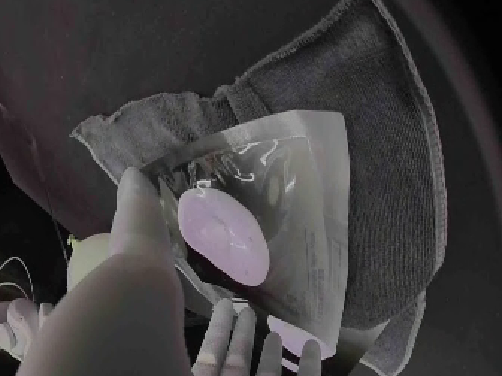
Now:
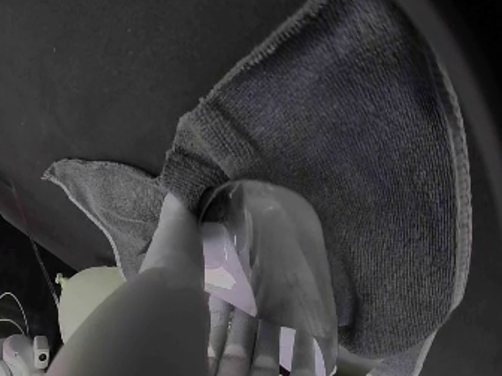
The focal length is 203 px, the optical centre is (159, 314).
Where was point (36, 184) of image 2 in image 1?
[60, 142]
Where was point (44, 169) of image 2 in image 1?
[73, 126]
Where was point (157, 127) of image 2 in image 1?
[195, 95]
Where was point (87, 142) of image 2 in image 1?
[125, 101]
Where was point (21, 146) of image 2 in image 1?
[54, 101]
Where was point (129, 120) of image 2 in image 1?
[170, 85]
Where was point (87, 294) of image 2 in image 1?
[99, 255]
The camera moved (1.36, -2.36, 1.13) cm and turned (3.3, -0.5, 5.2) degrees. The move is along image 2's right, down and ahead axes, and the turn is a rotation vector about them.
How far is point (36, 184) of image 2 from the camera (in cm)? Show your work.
Same point in image 1: (60, 142)
Lens distortion: too large to triangulate
Depth by eye ~ 20.5 cm
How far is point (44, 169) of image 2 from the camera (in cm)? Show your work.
Same point in image 1: (73, 126)
Lens distortion: too large to triangulate
Depth by eye ~ 16.7 cm
